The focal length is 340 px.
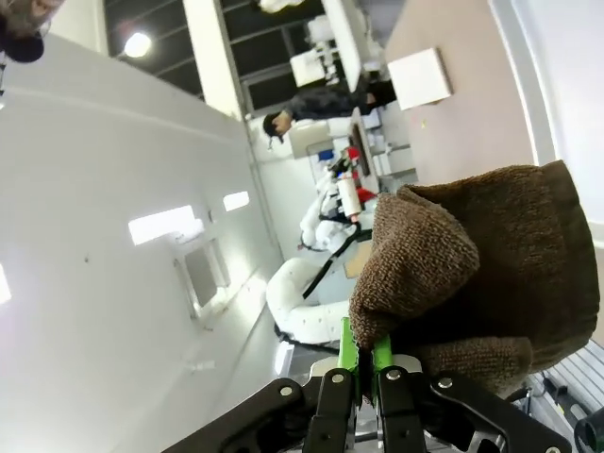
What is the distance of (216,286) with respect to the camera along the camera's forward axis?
357.9cm

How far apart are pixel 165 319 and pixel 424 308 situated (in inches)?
105.92

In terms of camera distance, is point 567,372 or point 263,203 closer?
point 567,372

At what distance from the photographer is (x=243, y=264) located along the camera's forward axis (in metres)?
4.513

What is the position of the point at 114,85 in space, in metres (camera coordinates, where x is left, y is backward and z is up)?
(1.559, -2.463, 1.296)

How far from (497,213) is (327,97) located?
231.1 centimetres

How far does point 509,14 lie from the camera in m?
0.292

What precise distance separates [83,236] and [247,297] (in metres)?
2.716

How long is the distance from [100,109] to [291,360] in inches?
168.86

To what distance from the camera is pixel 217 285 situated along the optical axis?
3.617m

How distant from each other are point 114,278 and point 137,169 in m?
1.019

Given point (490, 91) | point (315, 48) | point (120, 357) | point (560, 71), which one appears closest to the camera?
point (560, 71)

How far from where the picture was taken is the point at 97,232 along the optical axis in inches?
78.46

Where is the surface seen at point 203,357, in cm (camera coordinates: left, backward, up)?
(83.8, -288.1, -107.4)

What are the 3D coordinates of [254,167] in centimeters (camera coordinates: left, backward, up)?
(77.1, -609.1, 125.5)

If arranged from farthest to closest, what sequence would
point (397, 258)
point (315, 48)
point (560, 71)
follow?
point (315, 48), point (560, 71), point (397, 258)

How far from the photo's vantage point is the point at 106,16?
5.465 meters

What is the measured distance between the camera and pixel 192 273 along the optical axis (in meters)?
3.163

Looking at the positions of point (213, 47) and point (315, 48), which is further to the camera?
point (213, 47)

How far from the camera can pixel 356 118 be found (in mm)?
2238

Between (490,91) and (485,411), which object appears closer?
(485,411)

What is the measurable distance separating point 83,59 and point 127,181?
1070mm

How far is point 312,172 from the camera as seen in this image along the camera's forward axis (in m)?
6.079
